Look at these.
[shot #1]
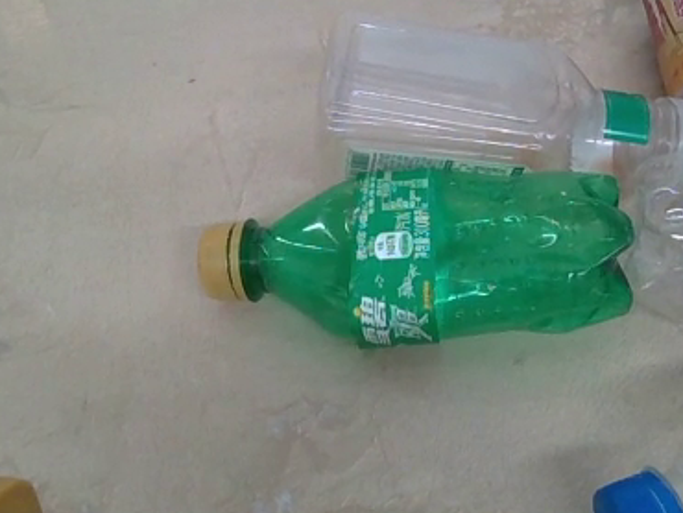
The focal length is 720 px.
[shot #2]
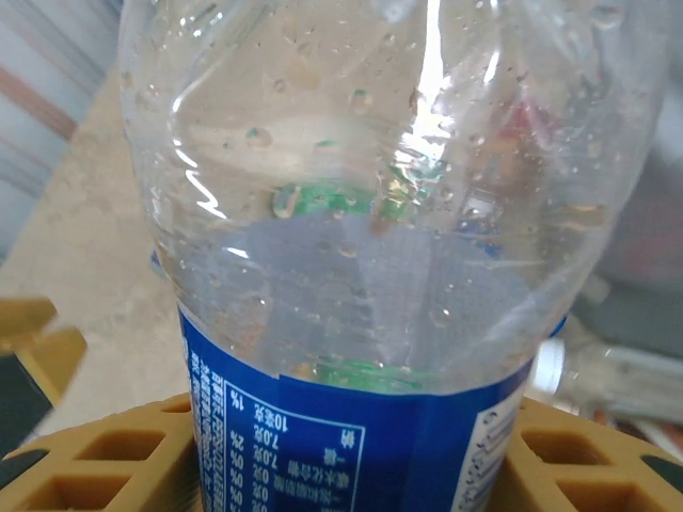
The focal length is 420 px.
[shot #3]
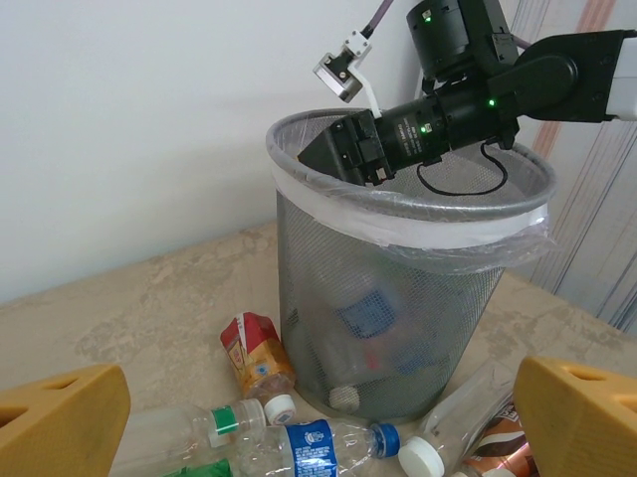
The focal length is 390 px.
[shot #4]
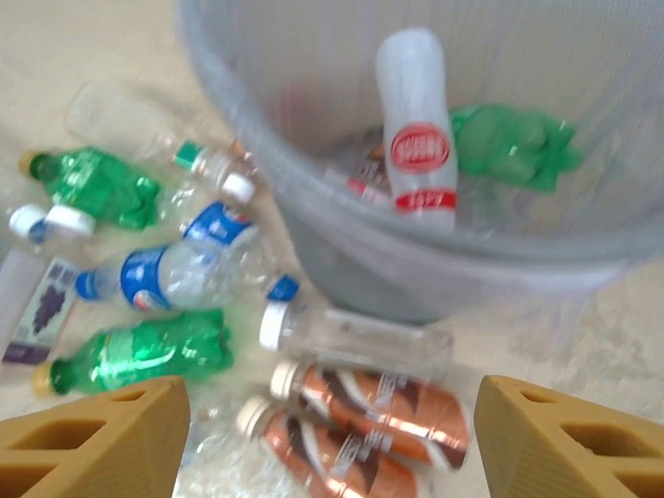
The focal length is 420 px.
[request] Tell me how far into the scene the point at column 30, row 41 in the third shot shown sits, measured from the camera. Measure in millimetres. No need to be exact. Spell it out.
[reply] Four hundred forty-eight millimetres
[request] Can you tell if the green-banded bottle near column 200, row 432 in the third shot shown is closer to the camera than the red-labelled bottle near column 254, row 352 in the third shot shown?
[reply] Yes
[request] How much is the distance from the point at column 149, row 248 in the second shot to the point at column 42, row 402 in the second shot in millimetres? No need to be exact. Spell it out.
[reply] Three hundred twenty-four millimetres
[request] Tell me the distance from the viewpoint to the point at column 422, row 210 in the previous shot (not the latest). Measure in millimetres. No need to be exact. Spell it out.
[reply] Two hundred fifty-seven millimetres
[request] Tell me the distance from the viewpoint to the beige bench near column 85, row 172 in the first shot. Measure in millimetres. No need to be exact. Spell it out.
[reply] Three hundred forty millimetres
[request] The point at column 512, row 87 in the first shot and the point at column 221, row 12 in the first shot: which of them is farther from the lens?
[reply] The point at column 221, row 12 in the first shot
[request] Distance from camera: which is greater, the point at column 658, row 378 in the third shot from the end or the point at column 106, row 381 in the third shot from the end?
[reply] The point at column 106, row 381 in the third shot from the end
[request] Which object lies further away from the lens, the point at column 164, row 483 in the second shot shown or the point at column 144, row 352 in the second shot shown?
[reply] The point at column 144, row 352 in the second shot shown
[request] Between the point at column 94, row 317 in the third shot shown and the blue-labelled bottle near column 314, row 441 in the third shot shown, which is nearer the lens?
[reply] The blue-labelled bottle near column 314, row 441 in the third shot shown
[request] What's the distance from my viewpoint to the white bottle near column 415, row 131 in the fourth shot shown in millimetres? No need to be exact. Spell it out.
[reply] Three hundred ten millimetres
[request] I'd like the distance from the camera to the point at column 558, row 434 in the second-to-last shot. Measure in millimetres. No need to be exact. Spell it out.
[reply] Seventy-six millimetres
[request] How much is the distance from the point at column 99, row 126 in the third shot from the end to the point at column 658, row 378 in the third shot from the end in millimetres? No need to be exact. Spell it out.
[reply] Seven hundred nineteen millimetres
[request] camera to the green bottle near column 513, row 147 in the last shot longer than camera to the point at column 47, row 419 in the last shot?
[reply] Yes
